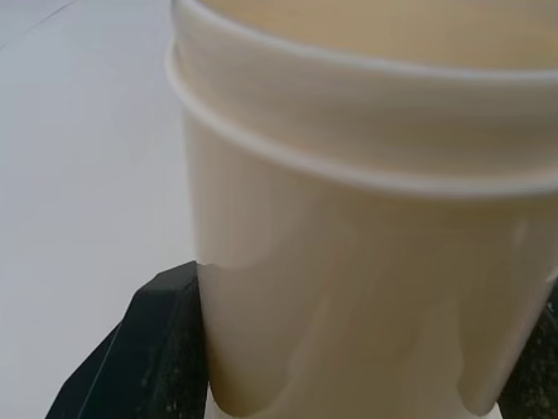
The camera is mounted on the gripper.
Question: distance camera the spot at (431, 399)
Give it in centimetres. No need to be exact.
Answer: roughly 6 cm

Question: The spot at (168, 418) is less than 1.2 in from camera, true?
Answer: no

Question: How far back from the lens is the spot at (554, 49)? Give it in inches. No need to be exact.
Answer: roughly 3 in

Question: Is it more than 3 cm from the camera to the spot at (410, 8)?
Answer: yes

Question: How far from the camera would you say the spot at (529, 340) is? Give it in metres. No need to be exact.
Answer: roughly 0.07 m

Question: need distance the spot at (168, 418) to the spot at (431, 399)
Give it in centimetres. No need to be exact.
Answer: roughly 3 cm

